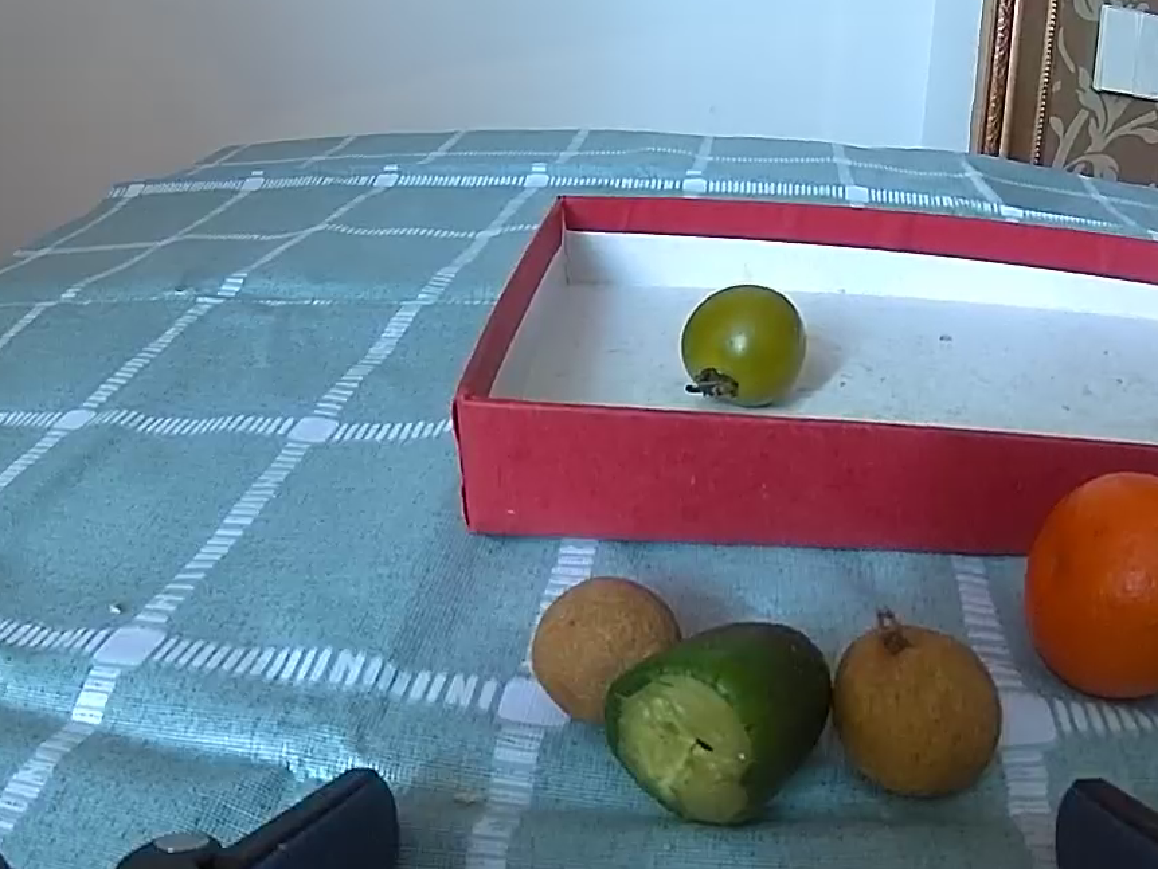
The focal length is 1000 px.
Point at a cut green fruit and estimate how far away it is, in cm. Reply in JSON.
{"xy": [722, 713], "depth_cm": 14.5}
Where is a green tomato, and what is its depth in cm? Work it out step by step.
Location: (743, 344)
Edge pixels: (681, 345), (805, 345)
Apparent size = 805 − 681 = 124 px
True size ≈ 3.4 cm
Depth = focal length × true size / apparent size = 1000 × 3.4 / 124 = 27.4 cm
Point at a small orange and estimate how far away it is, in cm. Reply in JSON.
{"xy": [1125, 574], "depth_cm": 16.9}
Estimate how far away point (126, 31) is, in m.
0.697
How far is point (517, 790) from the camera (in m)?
0.160
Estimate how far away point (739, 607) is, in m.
0.208
